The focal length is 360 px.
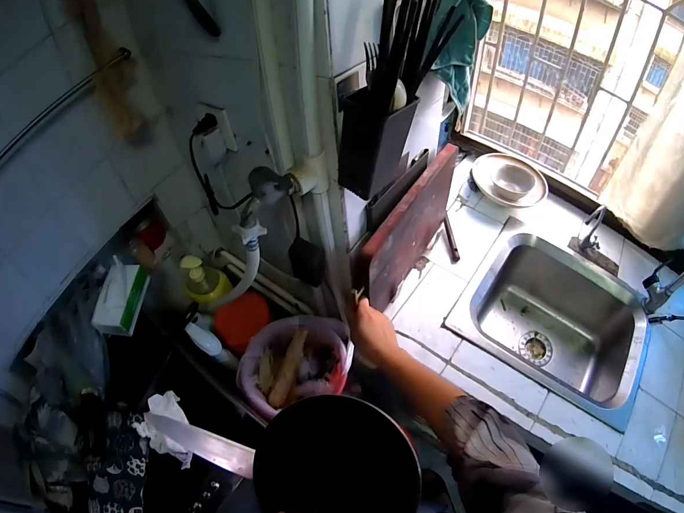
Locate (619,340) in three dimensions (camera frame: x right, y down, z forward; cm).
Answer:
(75.9, 21.1, 74.8)

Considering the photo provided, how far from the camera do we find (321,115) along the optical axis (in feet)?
1.304

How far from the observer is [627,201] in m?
0.778

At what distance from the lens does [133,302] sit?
63.3 cm

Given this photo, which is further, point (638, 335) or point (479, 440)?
point (638, 335)

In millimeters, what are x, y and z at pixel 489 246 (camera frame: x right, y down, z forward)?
(369, -32, 852)

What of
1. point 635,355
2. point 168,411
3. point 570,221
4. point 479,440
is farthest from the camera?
point 570,221

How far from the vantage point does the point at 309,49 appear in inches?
12.59

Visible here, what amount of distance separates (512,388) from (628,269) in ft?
1.794

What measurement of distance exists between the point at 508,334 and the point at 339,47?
0.892 m

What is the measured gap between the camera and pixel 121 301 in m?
0.610

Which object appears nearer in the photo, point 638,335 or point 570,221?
point 638,335

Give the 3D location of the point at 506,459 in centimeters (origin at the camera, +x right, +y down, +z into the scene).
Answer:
(16.4, 20.2, 29.1)

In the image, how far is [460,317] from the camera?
29.55 inches

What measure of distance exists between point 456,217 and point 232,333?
2.088 ft

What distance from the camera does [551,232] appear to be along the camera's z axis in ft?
2.909

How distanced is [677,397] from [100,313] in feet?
4.455

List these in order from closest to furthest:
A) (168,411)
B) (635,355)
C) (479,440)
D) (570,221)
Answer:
1. (479,440)
2. (168,411)
3. (635,355)
4. (570,221)

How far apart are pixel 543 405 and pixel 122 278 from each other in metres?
0.907

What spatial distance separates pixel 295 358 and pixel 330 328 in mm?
99

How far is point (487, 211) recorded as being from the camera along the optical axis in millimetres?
929

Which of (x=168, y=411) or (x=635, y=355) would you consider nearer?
(x=168, y=411)

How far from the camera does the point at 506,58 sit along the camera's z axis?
6.931 m
